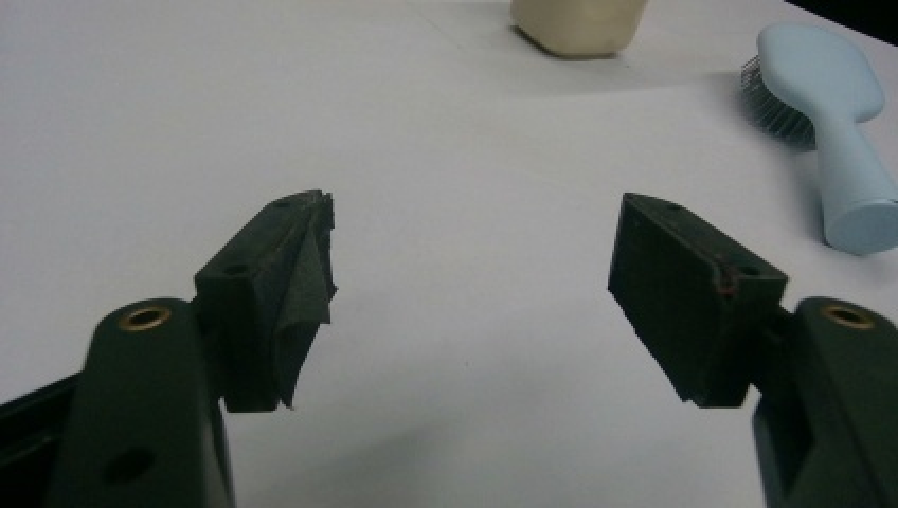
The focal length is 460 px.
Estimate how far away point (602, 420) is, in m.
0.139
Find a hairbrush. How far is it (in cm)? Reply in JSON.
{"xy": [831, 128], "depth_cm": 25.1}
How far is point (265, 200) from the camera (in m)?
0.187
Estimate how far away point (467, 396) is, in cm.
13.8
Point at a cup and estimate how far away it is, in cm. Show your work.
Location: (577, 24)
Edge pixels: (517, 29), (636, 29)
Size in the image = 636 - 517 = 119 px
Real size ≈ 8.8 cm
Depth = focal length * real size / size in the image = 460 * 8.8 / 119 = 34.0 cm
